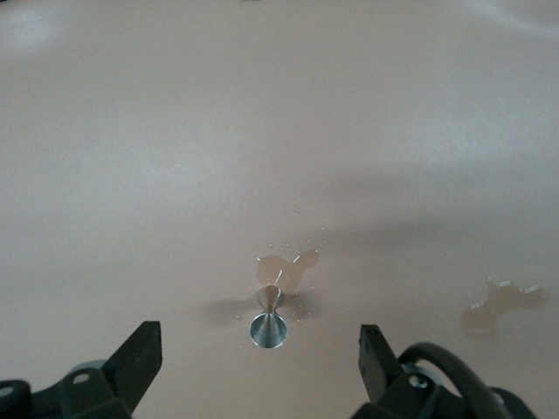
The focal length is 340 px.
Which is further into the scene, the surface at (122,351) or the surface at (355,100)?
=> surface at (355,100)
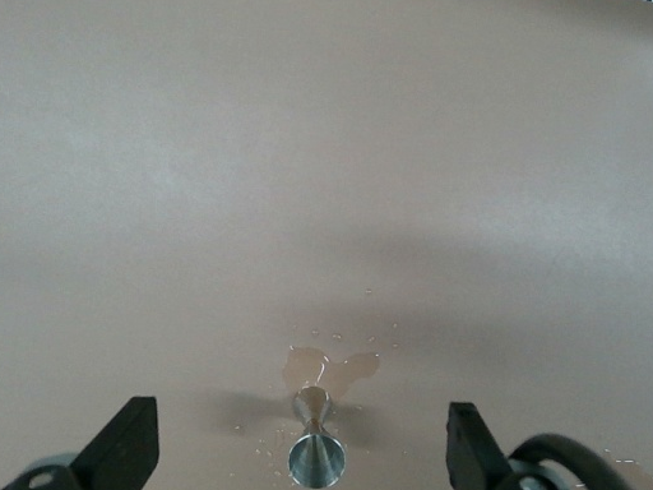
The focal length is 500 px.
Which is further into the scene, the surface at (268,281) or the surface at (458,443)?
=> surface at (268,281)
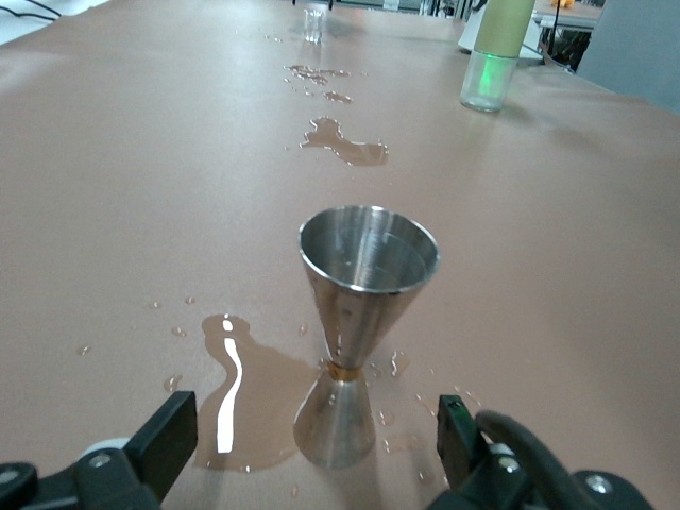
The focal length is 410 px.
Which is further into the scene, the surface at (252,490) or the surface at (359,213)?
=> surface at (252,490)
